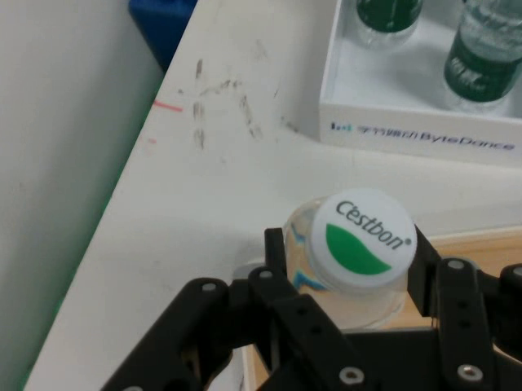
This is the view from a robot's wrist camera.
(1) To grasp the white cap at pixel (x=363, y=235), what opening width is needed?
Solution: 3.6 cm.
